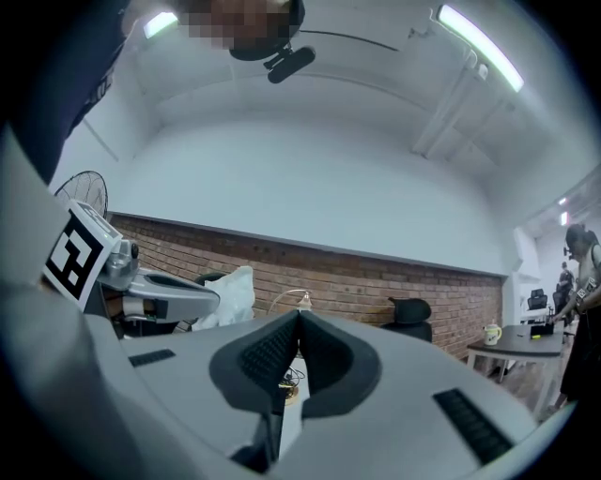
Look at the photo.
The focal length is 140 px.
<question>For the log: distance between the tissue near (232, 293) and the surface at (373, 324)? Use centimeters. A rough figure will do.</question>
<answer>About 95 centimeters, straight-line.</answer>
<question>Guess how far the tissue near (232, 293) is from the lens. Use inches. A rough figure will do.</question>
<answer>About 7 inches.</answer>
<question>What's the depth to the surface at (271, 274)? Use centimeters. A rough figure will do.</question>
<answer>Roughly 87 centimeters from the viewpoint.</answer>
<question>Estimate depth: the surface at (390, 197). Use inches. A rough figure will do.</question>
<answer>The surface at (390, 197) sits about 38 inches away.</answer>
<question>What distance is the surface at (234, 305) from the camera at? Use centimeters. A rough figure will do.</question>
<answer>16 centimeters, roughly.</answer>
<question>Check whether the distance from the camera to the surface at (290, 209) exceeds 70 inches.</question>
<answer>No</answer>
